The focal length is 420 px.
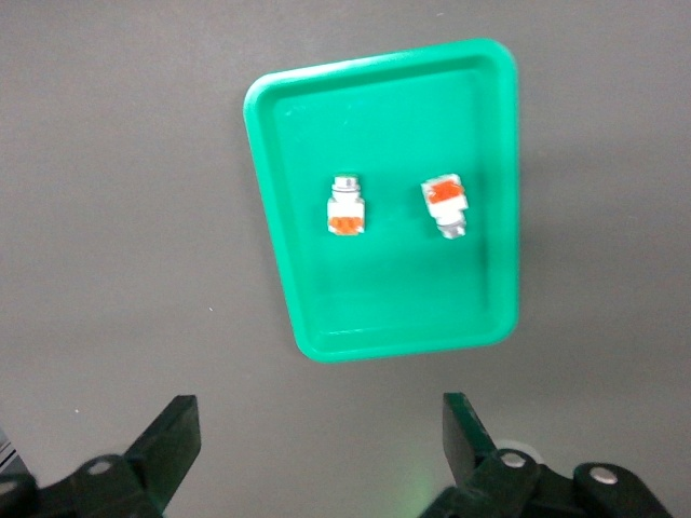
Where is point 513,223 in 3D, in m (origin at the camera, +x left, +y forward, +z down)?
(-0.176, 0.447, -0.043)

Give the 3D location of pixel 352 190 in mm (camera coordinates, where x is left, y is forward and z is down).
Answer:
(-4, 444, -77)

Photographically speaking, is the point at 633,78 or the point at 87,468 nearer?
the point at 87,468

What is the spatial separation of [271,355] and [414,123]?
1.109 ft

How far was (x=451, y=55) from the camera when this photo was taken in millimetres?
391

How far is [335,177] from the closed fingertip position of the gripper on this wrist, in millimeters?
322

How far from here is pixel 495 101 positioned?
1.340ft

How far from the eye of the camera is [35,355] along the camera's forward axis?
1.854 feet

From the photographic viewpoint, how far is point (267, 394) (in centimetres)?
57.7

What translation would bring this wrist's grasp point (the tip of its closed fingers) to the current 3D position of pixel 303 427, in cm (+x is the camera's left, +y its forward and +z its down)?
(5.4, 43.3, 17.3)

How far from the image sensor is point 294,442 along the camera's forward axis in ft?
1.998

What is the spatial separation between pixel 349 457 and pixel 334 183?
0.404 m

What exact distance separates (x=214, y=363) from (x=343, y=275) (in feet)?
0.716

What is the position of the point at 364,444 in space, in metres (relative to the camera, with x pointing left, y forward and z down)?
(-0.023, 0.606, 0.262)

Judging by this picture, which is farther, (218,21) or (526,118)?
(526,118)

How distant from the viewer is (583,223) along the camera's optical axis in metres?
0.473

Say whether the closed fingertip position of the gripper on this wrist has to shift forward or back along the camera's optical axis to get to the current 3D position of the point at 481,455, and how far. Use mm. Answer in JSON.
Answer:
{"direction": "back", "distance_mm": 50}

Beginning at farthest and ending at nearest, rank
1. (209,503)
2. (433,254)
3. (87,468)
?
(209,503) > (433,254) > (87,468)

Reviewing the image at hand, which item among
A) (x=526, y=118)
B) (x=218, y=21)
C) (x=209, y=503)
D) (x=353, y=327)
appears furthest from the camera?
(x=209, y=503)

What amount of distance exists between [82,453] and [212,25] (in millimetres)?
631

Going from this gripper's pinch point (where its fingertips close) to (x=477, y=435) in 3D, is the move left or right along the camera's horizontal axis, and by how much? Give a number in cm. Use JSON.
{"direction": "right", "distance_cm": 4.7}

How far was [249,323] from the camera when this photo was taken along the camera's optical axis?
1.755 feet

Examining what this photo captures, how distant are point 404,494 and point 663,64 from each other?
2.105ft

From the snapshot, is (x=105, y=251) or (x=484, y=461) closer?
(x=484, y=461)

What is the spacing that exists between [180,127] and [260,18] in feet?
0.456

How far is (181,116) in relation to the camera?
442 mm

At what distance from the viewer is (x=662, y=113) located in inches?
16.81
